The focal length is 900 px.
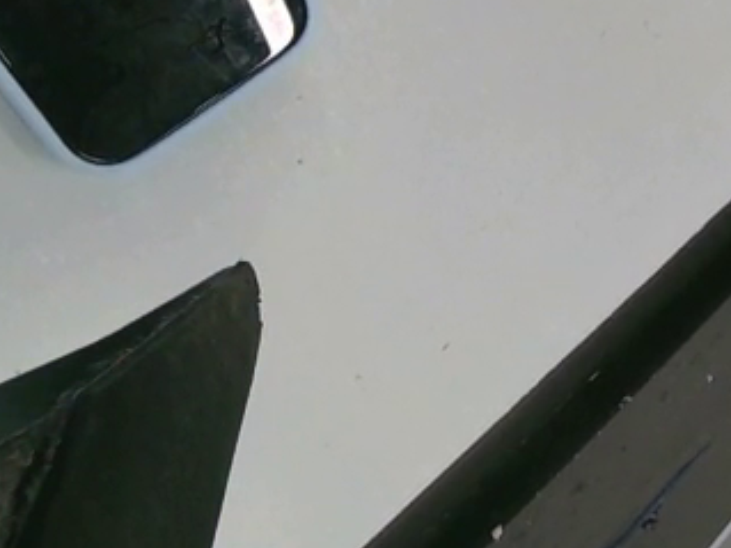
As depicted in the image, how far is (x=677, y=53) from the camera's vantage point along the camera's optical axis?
0.333 meters

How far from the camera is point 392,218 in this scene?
0.927 feet

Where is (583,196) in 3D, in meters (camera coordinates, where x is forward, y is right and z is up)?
(0.327, 0.081, 0.029)

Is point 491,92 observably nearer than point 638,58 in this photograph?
Yes

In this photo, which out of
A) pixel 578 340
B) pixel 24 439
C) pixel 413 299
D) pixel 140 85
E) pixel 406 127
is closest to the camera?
pixel 24 439

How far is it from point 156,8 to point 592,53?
16.1 centimetres

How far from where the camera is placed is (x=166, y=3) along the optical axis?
0.704ft

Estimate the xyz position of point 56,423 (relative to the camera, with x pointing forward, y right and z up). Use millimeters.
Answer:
(92, -29, -14)

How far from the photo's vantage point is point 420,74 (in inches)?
10.71

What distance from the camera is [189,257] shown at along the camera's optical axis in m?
0.250

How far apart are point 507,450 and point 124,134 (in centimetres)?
19.9

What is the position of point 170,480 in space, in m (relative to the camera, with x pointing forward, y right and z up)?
(0.120, -0.024, -0.025)

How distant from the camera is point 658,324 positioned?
0.380 m

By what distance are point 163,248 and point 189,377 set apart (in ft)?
0.411

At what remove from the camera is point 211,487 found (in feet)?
0.442

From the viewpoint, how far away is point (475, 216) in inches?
11.84

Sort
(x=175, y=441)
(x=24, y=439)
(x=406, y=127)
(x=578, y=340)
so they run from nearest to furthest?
(x=24, y=439) → (x=175, y=441) → (x=406, y=127) → (x=578, y=340)

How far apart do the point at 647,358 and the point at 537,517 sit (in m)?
0.082

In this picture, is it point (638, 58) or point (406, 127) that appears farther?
point (638, 58)

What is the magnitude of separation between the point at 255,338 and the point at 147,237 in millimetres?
95

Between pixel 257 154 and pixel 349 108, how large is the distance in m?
0.031

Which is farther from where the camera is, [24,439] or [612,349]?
[612,349]

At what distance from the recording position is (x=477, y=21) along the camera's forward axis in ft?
0.910
